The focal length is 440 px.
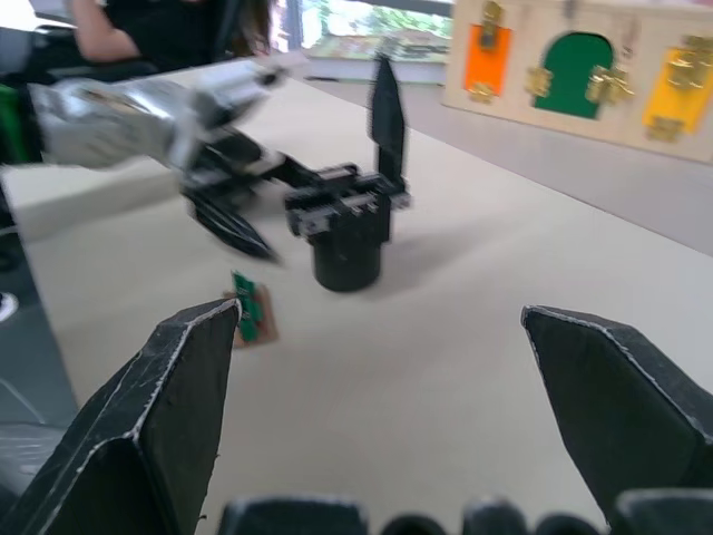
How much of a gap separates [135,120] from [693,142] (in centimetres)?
50.0

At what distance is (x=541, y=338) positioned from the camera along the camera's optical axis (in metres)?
0.097

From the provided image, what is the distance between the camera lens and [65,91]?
0.310 meters

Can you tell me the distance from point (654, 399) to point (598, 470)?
0.069 feet

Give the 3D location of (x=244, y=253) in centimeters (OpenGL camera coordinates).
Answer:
(-8.2, 1.0, -31.5)

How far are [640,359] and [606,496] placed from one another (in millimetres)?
25

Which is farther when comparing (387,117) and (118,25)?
(118,25)

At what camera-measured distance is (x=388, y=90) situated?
233 millimetres

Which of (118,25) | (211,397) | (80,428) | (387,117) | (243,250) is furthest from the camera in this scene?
(118,25)

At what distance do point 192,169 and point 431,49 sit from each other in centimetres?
47.5

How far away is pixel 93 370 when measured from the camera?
0.239 meters

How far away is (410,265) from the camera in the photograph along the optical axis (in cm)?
30.6

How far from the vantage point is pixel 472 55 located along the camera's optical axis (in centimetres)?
51.0

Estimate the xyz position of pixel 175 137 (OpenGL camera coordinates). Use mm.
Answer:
(-139, 98, -330)

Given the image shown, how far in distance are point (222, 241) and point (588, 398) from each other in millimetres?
286

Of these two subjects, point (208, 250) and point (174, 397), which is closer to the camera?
point (174, 397)

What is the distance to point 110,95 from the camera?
12.56 inches

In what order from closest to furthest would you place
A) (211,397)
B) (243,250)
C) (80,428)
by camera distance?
1. (80,428)
2. (211,397)
3. (243,250)

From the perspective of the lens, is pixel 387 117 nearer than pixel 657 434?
No

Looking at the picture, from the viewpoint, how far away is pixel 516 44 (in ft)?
1.559

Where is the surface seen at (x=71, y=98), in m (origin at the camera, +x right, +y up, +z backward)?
(-0.205, 0.121, -0.309)

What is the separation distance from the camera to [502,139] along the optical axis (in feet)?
1.557

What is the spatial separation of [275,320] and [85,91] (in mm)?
223
